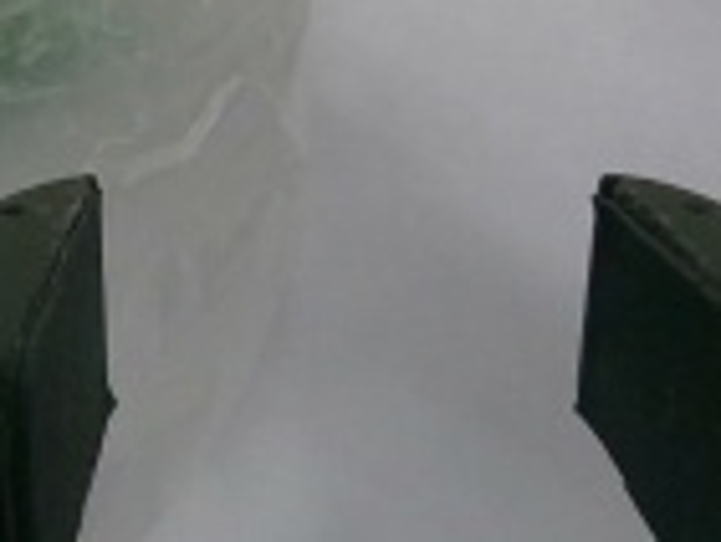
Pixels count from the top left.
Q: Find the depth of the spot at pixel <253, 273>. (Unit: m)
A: 0.19 m
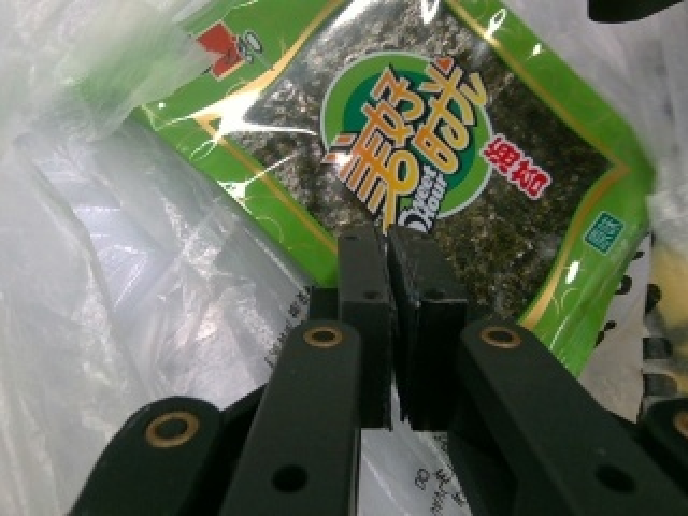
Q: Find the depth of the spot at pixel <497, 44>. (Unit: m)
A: 0.15 m
